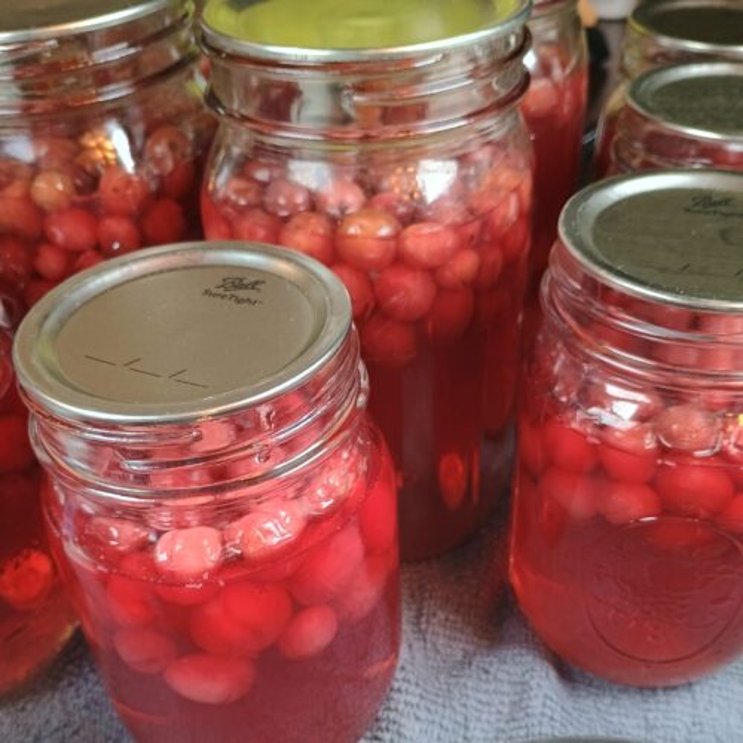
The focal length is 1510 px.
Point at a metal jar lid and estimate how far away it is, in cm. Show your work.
Pixel: (180, 335)
Endpoints: (17, 361), (349, 302)
Apparent size = sqrt((349 - 17)^2 + (361 - 302)^2) = 337 px
Physical size: about 7.3 cm
Depth = focal length * physical size / apparent size = 1510 * 7.3 / 337 = 32.7 cm
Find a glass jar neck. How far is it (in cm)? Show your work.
Pixel: (210, 440)
Endpoints: (49, 467), (364, 407)
Apparent size = sqrt((364 - 49)^2 + (467 - 407)^2) = 321 px
Physical size: about 6.6 cm
Depth = focal length * physical size / apparent size = 1510 * 6.6 / 321 = 31.0 cm
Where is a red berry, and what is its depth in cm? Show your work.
Pixel: (210, 678)
Endpoints: (164, 676), (254, 679)
Apparent size = sqrt((254 - 164)^2 + (679 - 676)^2) = 90 px
Physical size: about 2.0 cm
Depth = focal length * physical size / apparent size = 1510 * 2.0 / 90 = 33.6 cm
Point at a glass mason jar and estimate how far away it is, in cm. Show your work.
Pixel: (216, 494)
Endpoints: (153, 248), (283, 739)
Apparent size = sqrt((283 - 153)^2 + (739 - 248)^2) = 508 px
Physical size: about 10.9 cm
Depth = focal length * physical size / apparent size = 1510 * 10.9 / 508 = 32.4 cm
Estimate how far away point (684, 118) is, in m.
0.387
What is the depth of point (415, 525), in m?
0.413
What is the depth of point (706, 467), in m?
0.333
